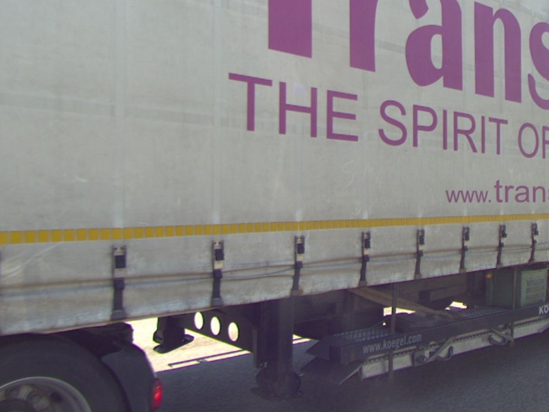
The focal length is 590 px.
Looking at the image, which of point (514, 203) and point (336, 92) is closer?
point (336, 92)

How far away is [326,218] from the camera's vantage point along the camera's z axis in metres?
3.47

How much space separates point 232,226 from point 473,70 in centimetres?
253

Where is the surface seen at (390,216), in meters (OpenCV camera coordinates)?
(0.78, 0.07, 3.97)

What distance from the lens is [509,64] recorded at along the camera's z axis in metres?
4.89

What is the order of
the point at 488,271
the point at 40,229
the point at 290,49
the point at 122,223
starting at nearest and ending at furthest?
1. the point at 40,229
2. the point at 122,223
3. the point at 290,49
4. the point at 488,271

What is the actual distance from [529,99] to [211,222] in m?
3.41

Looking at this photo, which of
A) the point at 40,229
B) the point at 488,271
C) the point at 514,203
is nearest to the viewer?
the point at 40,229

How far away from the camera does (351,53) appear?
3.73 m

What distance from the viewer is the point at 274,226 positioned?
3.23m

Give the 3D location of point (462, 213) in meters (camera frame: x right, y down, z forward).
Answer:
(1.44, 0.06, 4.47)

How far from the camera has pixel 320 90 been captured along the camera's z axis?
355 centimetres

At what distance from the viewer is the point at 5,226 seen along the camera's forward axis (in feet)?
8.14

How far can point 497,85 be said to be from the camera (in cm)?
477

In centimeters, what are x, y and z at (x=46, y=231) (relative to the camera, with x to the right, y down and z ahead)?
(-95, 10, 254)

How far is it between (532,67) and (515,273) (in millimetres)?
1881

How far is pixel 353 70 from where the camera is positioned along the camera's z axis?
146 inches

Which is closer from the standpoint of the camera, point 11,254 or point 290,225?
point 11,254

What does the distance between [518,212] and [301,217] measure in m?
2.48

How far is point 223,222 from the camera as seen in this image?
3042 mm

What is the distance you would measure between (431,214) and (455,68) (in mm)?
1088

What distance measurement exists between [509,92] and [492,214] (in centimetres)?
101

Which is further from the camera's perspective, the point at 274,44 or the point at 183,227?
the point at 274,44
